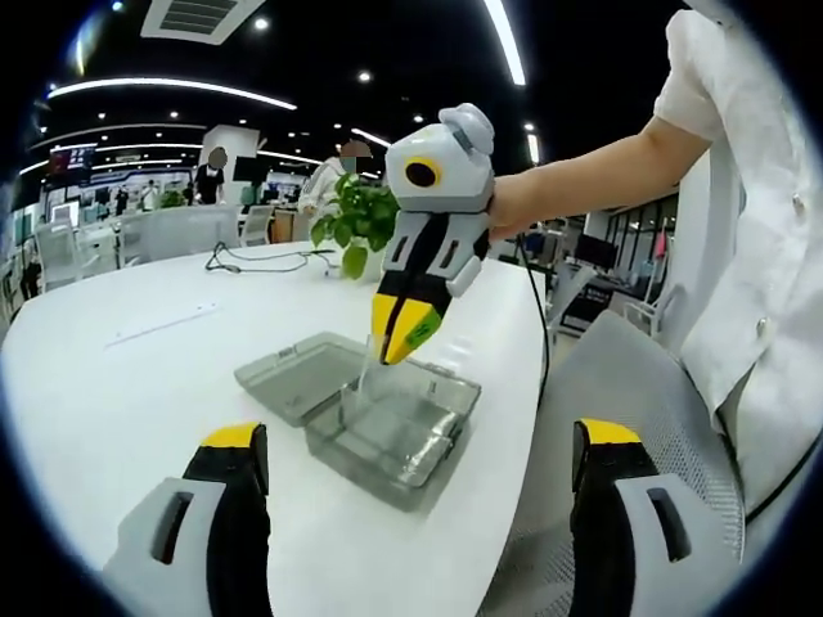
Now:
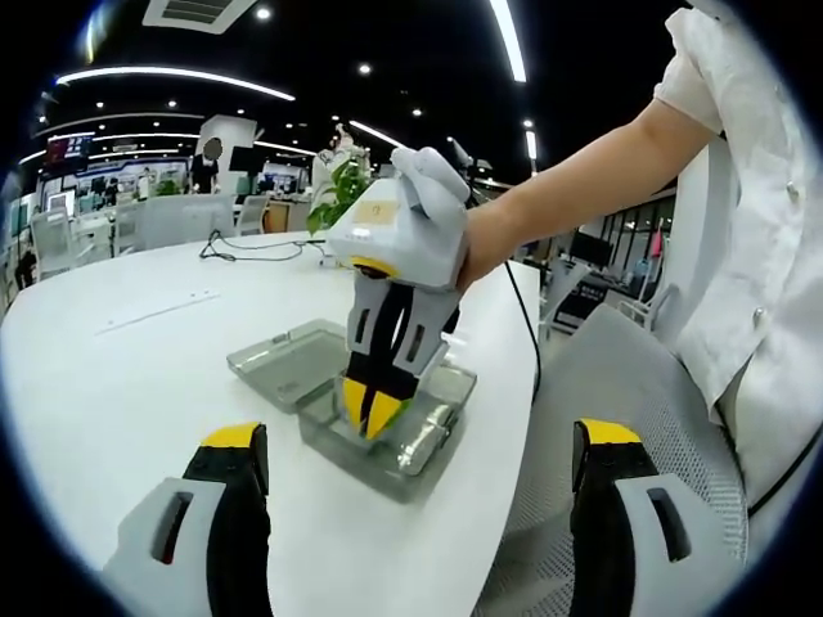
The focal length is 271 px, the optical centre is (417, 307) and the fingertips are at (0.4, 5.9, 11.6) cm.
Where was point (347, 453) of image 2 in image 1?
[353, 465]
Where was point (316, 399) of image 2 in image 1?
[323, 412]
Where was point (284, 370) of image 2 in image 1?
[291, 384]
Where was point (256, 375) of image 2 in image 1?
[263, 389]
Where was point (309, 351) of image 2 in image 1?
[315, 365]
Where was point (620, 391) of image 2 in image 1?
[623, 399]
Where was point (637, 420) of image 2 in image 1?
[639, 426]
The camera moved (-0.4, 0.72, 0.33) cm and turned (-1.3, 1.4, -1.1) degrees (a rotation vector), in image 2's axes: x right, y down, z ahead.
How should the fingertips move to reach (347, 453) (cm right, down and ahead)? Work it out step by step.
Same point in image 1: (353, 465)
Lens distortion: too large to triangulate
Estimated depth: about 17.7 cm
Right of the camera: about -5.2 cm
Down from the camera: about 10.9 cm
Offset = (right, down, depth) - fingertips = (-5.2, 10.9, 17.7) - (0.4, 5.9, 11.6) = (-5.6, 5.0, 6.1) cm
Between the fingers? no
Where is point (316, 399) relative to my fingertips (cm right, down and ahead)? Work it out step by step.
Same point in image 1: (323, 412)
Lens distortion: small
Without the rotation = (323, 412) rotated by (1.3, -1.4, 1.1) degrees = (314, 404)
Shift in y = 404 - 399 = 5 px, too small to triangulate
Estimated depth: about 21.8 cm
Right of the camera: about -8.9 cm
Down from the camera: about 8.1 cm
Offset = (right, down, depth) - fingertips = (-8.9, 8.1, 21.8) - (0.4, 5.9, 11.6) = (-9.3, 2.2, 10.2) cm
Between the fingers? no
